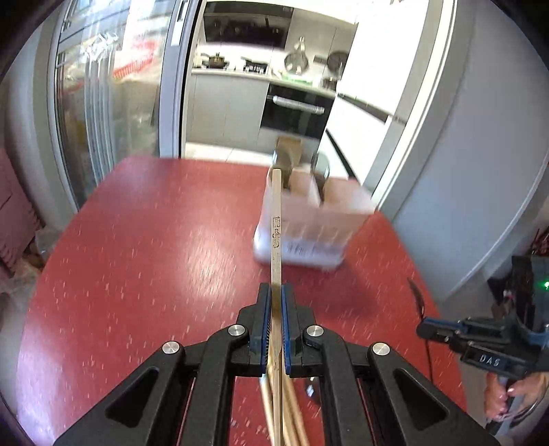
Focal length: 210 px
Do you think the surface at (366,233) or the surface at (220,276) is closer to the camera?
the surface at (220,276)
Distance from the surface at (220,276) to the surface at (141,135)? Write numbers in words.
sixty-nine centimetres
Can you tell me whether the surface at (329,145) or the surface at (389,378) is closer to the camera?
the surface at (389,378)
